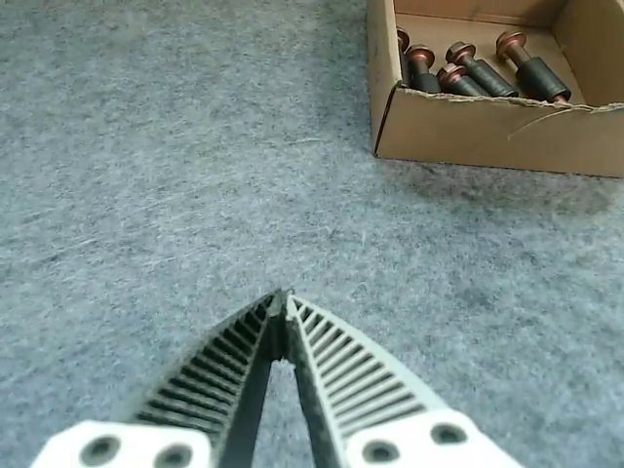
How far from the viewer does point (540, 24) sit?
0.340 meters

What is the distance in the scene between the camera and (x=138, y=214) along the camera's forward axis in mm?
221

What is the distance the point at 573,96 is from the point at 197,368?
0.310m

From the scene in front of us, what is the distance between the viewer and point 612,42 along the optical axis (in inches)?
10.85

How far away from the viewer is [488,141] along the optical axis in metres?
0.239

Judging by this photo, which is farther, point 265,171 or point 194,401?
point 265,171

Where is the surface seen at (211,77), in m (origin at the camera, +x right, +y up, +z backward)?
(-0.065, 0.101, -0.282)

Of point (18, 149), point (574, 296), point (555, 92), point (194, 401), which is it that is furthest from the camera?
point (555, 92)

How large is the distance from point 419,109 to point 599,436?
0.537 ft

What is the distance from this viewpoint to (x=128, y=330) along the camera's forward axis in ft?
0.617

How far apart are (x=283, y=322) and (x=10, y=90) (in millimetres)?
250

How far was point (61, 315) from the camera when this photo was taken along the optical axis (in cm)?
19.0

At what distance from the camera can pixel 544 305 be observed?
0.208 m

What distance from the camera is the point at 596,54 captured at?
11.41 inches

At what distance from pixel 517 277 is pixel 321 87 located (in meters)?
0.165

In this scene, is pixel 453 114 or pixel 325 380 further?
pixel 453 114

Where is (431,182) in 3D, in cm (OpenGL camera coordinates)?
(6.6, 2.9, -24.5)

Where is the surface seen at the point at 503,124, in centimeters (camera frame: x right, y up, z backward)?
(9.9, 5.7, -22.8)

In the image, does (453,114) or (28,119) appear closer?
(453,114)

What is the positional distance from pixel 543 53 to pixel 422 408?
0.322m

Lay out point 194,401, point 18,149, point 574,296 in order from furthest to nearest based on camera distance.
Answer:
1. point 18,149
2. point 574,296
3. point 194,401

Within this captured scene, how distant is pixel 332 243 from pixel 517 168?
0.403 feet

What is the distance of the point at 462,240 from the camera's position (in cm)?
22.5
